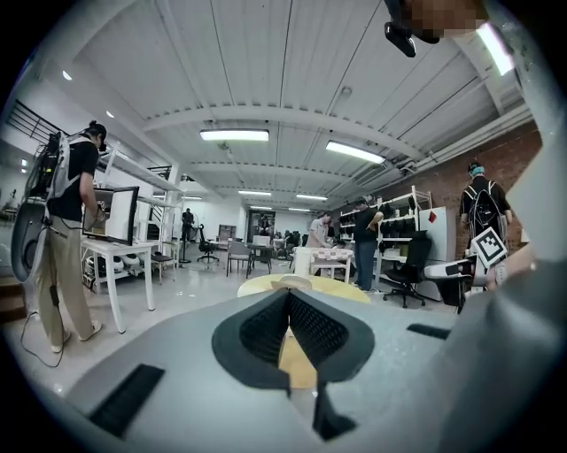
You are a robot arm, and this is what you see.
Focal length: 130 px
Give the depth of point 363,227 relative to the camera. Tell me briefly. It's roughly 2.13m from the lens.
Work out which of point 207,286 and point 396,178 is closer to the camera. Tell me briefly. Point 207,286.
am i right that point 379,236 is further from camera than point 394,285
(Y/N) Y
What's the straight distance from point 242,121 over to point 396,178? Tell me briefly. Around 3.86m, point to point.
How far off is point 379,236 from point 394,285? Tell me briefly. Around 1.14m.
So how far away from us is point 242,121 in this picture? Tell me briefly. I'd estimate 1.96m.
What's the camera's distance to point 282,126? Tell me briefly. The depth is 2.04m.
